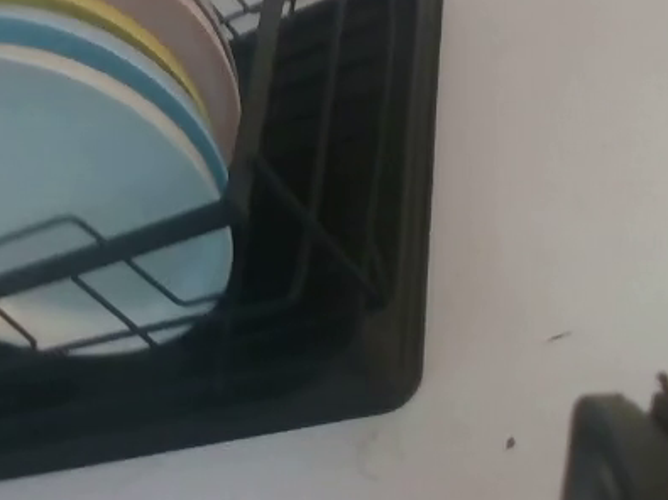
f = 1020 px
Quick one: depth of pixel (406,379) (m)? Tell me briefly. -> That's 0.411 metres.
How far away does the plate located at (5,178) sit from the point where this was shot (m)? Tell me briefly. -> The camera is 0.441 metres from the plate located at (5,178).
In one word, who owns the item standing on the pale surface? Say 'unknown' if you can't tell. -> Unknown
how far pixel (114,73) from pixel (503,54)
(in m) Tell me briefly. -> Straight line: 0.215 metres.
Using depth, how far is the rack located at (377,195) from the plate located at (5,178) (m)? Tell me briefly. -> That's roughly 0.164 metres.
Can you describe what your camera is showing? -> Several coloured plates stand in a black dish rack with a tray under it, on a pale surface, with part of a dark gripper at the lower right.
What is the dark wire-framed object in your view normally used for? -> Holding dishes while they dry
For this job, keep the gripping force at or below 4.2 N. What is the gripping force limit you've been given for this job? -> The gripping force limit is 4.2 N.
